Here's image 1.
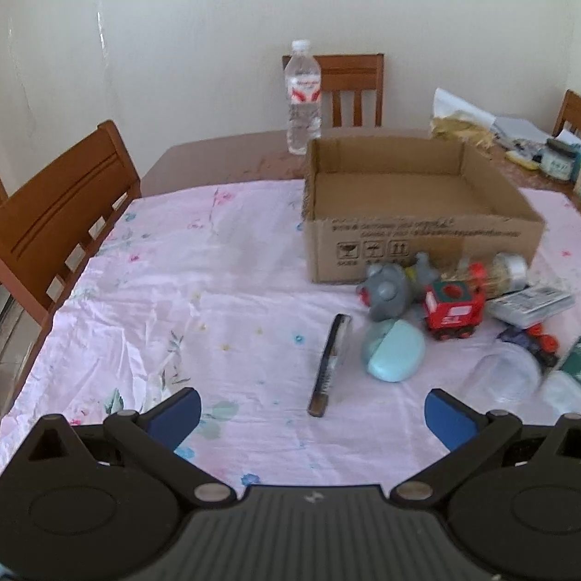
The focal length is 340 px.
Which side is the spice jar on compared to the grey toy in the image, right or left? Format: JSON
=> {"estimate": "right"}
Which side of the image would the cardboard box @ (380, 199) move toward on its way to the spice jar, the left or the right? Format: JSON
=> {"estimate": "right"}
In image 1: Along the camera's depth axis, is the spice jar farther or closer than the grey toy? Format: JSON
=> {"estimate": "farther"}
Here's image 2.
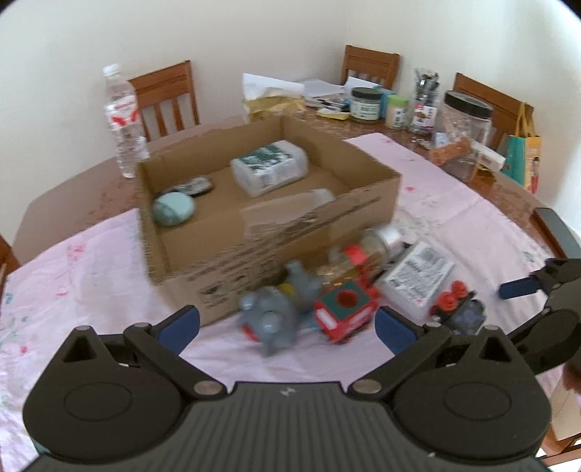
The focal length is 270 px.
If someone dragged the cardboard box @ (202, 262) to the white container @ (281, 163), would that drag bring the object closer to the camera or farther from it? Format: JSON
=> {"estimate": "farther"}
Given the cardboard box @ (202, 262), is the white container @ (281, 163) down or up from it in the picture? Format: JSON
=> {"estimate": "up"}
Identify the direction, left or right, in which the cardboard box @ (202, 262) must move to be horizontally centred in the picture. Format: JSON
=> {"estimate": "right"}
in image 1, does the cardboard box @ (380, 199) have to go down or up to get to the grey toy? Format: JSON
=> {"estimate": "down"}
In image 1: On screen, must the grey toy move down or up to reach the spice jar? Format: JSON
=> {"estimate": "up"}
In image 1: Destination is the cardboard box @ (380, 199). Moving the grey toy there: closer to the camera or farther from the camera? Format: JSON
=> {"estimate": "farther"}
